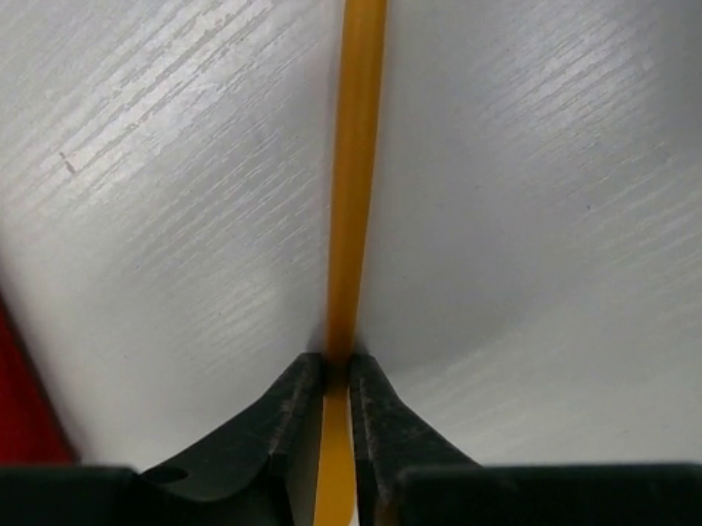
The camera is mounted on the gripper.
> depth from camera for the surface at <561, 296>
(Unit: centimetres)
It's about 13.6 centimetres away.
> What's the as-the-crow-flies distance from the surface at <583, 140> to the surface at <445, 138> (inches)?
It's about 1.1 inches.
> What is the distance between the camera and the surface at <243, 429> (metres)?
The depth is 0.092 metres.
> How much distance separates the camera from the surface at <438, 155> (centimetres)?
Looks like 12.1 centimetres.
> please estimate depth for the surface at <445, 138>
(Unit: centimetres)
11.9 centimetres, roughly.
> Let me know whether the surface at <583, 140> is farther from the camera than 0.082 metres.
yes
